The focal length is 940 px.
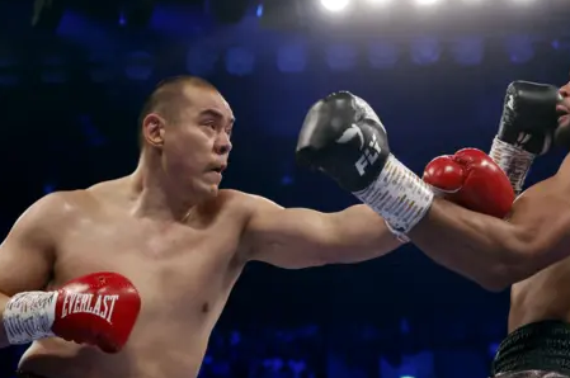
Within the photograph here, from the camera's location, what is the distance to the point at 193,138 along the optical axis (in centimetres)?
258

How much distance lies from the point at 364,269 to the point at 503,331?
1.15 m

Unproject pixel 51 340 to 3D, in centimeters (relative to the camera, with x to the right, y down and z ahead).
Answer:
(-57, 37, 234)

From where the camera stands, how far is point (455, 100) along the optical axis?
6.88 metres

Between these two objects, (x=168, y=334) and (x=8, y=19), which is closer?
(x=168, y=334)

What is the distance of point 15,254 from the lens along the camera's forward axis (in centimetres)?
241

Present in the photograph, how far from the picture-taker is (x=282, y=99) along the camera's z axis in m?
7.12

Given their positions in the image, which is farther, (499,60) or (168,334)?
(499,60)

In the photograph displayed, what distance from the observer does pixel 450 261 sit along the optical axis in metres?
1.76

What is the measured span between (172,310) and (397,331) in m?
4.87

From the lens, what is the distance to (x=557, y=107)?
2156 mm

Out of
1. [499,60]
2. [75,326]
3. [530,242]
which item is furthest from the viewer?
[499,60]

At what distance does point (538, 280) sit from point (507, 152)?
54cm

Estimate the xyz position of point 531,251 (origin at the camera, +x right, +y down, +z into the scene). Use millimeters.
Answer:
(459, 117, 1731)

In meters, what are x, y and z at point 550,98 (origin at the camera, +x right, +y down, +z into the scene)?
(0.66, -0.22, 2.29)

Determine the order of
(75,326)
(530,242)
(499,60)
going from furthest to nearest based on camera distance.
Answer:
(499,60) → (75,326) → (530,242)

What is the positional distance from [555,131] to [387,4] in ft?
12.8

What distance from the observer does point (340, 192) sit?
7318 millimetres

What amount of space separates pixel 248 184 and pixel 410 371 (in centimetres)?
193

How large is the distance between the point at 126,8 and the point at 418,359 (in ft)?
10.7

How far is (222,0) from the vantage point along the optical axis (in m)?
6.05

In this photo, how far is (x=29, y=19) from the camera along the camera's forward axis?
6.94 meters
